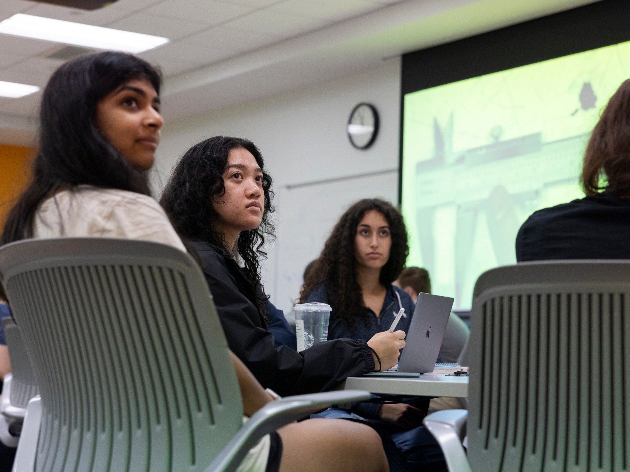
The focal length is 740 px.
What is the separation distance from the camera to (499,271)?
3.75 feet

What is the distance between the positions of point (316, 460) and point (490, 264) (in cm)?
448

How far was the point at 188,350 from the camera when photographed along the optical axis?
3.70 feet

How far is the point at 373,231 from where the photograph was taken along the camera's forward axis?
3.35 metres

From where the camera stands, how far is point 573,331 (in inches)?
44.3

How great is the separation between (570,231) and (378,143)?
519 cm

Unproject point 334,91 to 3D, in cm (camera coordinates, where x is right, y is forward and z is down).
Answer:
(18, 700, -136)

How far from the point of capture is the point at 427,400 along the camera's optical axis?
8.35ft

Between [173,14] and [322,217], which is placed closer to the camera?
[173,14]

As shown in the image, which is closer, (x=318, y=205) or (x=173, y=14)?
(x=173, y=14)

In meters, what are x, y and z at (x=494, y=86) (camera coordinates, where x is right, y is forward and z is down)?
(1.37, 5.74, -1.15)

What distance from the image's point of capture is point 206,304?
1.12m

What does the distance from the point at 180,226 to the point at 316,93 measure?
536 cm

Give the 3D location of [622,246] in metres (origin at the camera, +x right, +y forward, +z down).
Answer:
(0.58, 1.40, 0.02)

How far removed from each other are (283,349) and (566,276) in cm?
77

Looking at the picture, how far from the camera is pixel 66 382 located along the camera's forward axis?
1.25 metres

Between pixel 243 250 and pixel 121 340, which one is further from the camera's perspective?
pixel 243 250

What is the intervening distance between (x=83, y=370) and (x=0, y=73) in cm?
701

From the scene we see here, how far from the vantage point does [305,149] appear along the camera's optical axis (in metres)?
7.28

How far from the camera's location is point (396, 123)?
6443 millimetres

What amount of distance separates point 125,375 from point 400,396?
1.20 meters

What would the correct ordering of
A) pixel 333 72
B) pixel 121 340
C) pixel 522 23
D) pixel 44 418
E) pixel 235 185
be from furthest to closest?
pixel 333 72
pixel 522 23
pixel 235 185
pixel 44 418
pixel 121 340

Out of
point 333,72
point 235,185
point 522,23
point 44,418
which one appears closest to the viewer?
point 44,418
